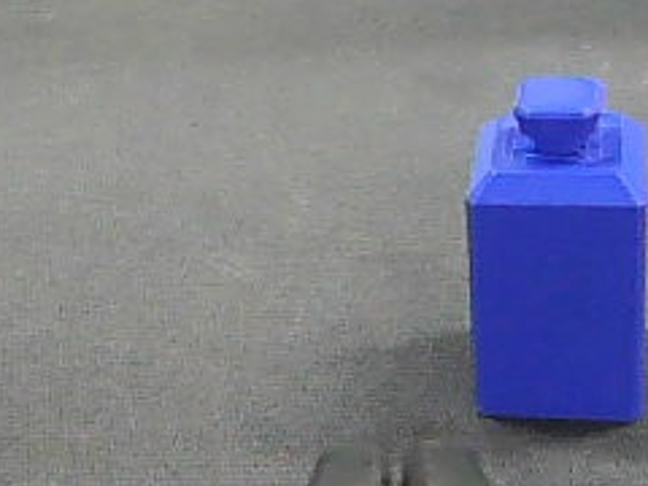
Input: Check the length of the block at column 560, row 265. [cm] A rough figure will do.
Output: About 9 centimeters.
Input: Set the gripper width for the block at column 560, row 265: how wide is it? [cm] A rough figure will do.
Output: About 4 centimeters.
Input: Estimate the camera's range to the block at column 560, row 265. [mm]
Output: About 340 millimeters.
